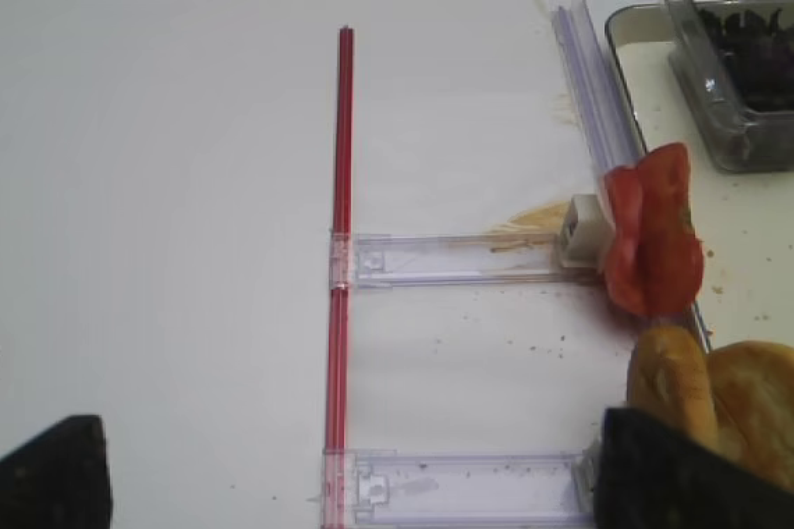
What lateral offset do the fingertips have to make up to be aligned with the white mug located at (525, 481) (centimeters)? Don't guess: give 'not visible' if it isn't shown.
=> not visible
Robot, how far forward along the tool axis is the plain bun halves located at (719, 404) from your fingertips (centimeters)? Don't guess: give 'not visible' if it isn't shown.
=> about 12.1 centimeters
